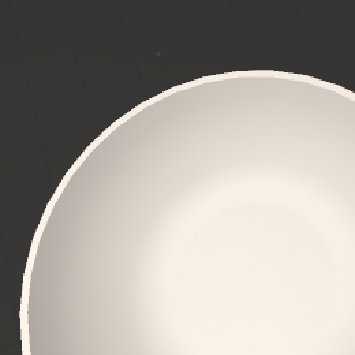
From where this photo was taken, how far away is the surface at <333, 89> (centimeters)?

19.0 cm

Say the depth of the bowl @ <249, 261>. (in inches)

8.4 in

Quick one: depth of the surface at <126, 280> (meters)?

0.223 m

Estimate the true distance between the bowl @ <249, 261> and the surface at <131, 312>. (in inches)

2.0 in

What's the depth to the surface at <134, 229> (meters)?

0.228 m

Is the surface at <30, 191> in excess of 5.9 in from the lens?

Yes

